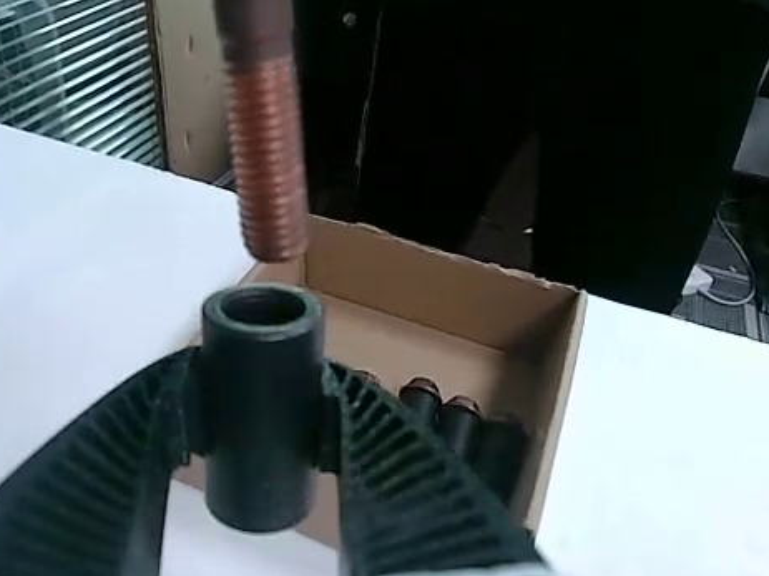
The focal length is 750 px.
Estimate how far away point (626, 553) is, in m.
0.311
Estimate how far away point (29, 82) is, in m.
1.054
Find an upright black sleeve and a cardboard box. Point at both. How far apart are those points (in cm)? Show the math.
Upright black sleeve: at (261, 415), depth ≈ 12.6 cm
Cardboard box: at (535, 319), depth ≈ 38.7 cm
Offset in the image plane ≈ 13.4 cm
Depth offset = 38.7 - 12.6 = 26.1 cm
Total distance = √(offset in the image plane² + depth offset²) = √(13.4² + 26.1²) = 29.3 cm
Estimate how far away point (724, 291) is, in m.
1.614
